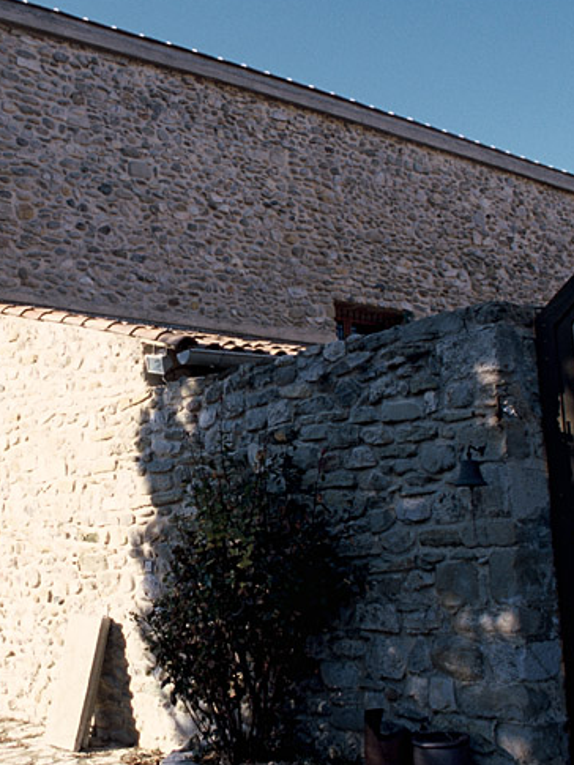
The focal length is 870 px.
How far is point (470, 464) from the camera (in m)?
3.912
